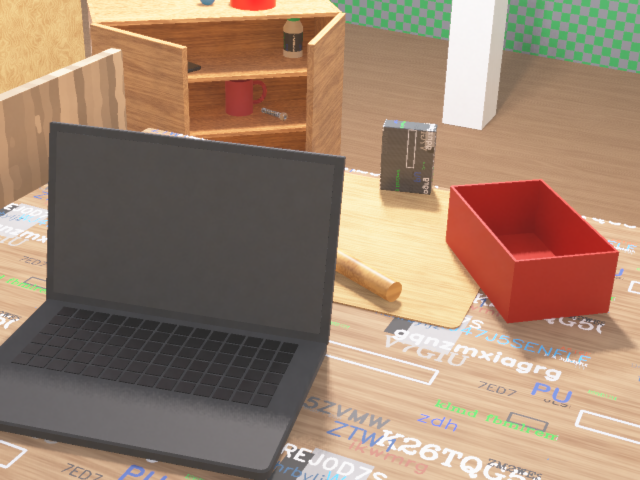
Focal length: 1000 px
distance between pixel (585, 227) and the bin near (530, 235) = 13.6cm.
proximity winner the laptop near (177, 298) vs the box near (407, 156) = The laptop.
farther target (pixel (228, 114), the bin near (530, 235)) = Pixel (228, 114).
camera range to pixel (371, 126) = 355.7cm.
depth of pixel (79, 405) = 92.9cm.
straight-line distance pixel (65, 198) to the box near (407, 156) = 50.3cm.
